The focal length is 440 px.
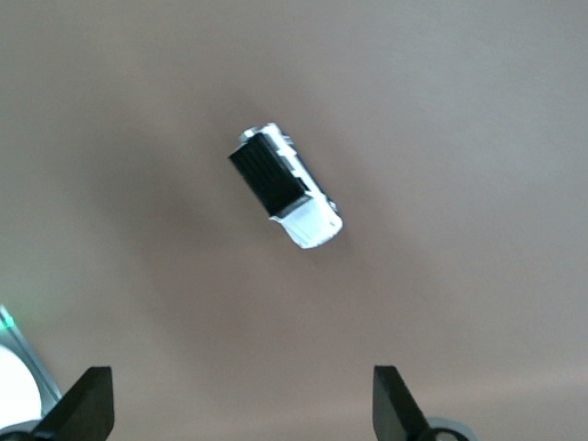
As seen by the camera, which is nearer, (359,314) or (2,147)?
(359,314)

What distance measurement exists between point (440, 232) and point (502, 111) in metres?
0.125

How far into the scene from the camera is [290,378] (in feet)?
1.677

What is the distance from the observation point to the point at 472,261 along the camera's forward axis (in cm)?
44.1

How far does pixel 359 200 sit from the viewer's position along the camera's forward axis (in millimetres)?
449

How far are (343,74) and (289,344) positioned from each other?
0.294 m

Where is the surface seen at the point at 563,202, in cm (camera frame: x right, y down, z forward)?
(24.6, -1.6, 41.3)

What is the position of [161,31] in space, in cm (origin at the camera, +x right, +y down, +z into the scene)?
(-13.7, -19.6, 44.5)

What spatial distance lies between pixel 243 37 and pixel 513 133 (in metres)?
0.270

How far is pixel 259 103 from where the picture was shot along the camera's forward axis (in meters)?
0.445

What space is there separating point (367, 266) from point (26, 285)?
0.431 meters

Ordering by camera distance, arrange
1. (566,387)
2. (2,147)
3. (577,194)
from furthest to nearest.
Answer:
1. (2,147)
2. (566,387)
3. (577,194)

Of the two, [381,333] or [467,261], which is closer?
[467,261]

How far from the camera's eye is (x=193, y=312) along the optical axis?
1.693ft

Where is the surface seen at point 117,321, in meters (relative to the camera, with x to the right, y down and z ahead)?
(-0.219, 0.125, 0.540)

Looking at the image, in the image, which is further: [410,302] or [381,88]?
[410,302]

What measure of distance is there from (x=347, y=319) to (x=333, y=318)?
15mm

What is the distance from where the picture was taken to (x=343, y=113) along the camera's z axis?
17.01 inches

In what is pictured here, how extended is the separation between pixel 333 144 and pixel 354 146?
0.80 inches

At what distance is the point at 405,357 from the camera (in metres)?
0.478

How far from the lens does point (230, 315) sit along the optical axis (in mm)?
508

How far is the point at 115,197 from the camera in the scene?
1.640 ft

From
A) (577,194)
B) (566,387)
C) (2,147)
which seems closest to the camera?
(577,194)
